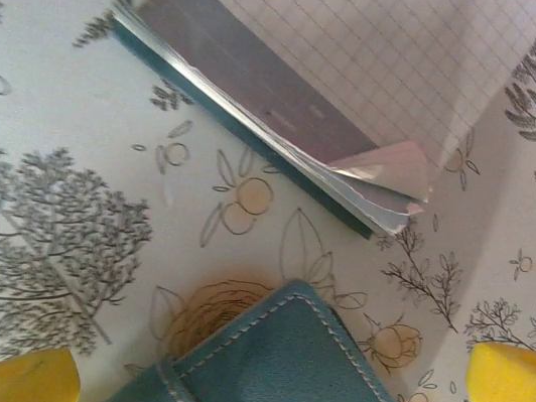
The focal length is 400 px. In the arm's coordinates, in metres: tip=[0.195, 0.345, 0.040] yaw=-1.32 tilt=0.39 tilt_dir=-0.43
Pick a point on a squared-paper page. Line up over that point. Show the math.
Squared-paper page: at (396, 54)
Going straight down, the gripper lands at: (258, 337)
Gap right in the picture ≈ 0.038 m
Gap up in the picture ≈ 0.075 m
Picture right, in the arm's axes = (cos(yaw), sin(yaw)) = (cos(-1.32), sin(-1.32)) = (0.248, -0.969)
Picture up, in the arm's axes = (-sin(yaw), cos(yaw)) = (0.969, 0.248)
Move = gap right × picture right + gap up × picture up = 0.038 × (0.248, -0.969) + 0.075 × (0.969, 0.248) = (0.082, -0.018) m
Goal = tip + move = (0.195, 0.345) + (0.082, -0.018) = (0.277, 0.327) m
Distance to move = √(0.082² + (-0.018)²) = 0.084 m
Lined up already (within 0.02 m)? 0.084 ≥ 0.02, so no
